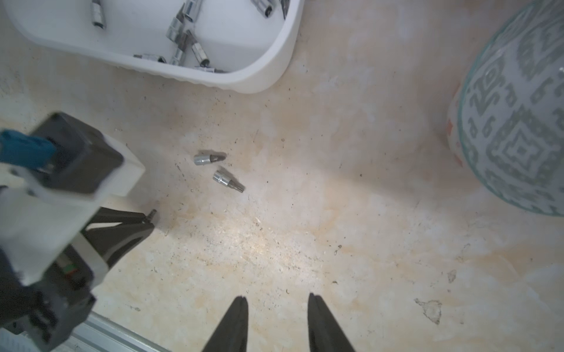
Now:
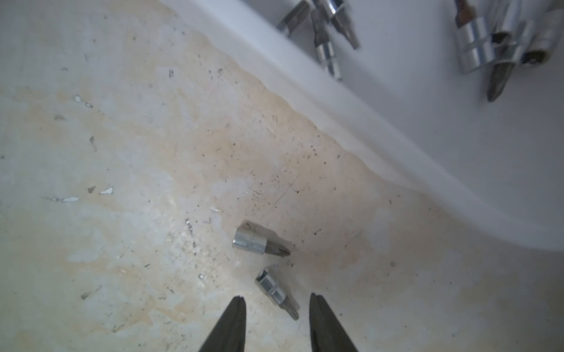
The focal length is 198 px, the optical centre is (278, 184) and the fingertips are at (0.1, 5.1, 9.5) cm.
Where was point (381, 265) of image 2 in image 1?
[277, 143]
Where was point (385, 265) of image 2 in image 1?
[279, 142]
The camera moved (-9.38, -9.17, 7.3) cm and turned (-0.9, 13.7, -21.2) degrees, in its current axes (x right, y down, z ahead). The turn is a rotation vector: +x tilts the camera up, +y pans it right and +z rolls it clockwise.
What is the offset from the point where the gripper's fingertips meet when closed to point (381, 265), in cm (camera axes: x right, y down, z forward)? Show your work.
Same point in image 1: (277, 143)
Lens distortion: small
With the camera's turn undone = (277, 143) rotated by (0.9, -13.7, 21.2) degrees = (246, 133)
Parallax in x = 246 - 381 = -135 px
Pixels from centre = 246 - 278 = -32 px
Depth = (focal length * move right - pixels from centre * move ahead) / parallax = (198 * (-9.38) - (-32) * 7.3) / (-135) = (-1857.24 - (-233.6)) / (-135) = -1623.64 / (-135) = 12.0 cm
Right of the camera: about 6.2 cm
Down from the camera: about 4.6 cm
Offset = (right, down, depth) - fingertips = (6.2, 4.6, 12.0) - (0.1, 5.1, 9.5) = (6.1, -0.5, 2.5) cm
Between the fingers? no
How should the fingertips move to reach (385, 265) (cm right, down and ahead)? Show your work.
Same point in image 1: (279, 142)
Lens distortion: small
With the camera's turn undone = (279, 142) rotated by (0.9, -13.7, 21.2) degrees = (248, 132)
Parallax in x = 248 - 385 = -137 px
Pixels from centre = 248 - 278 = -30 px
Depth = (focal length * move right - pixels from centre * move ahead) / parallax = (198 * (-9.38) - (-30) * 7.3) / (-137) = (-1857.24 - (-219)) / (-137) = -1638.24 / (-137) = 12.0 cm
Right of the camera: about 6.5 cm
Down from the camera: about 4.6 cm
Offset = (right, down, depth) - fingertips = (6.5, 4.6, 12.0) - (0.1, 5.1, 9.5) = (6.4, -0.5, 2.5) cm
Between the fingers? no
